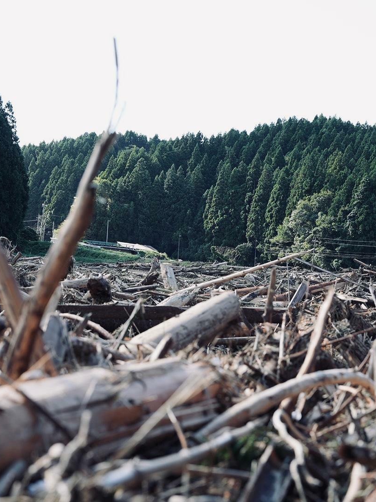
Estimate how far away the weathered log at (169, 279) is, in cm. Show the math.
Opposite edges: (163, 262), (173, 291)
Actual size: about 43.9 cm
Size in pixels = sqrt((173 - 163)^2 + (291 - 262)^2) = 31 px
Focal length: about 600 px
Depth = focal length * actual size / size in pixels = 600 * 43.9 / 31 = 849.7 cm
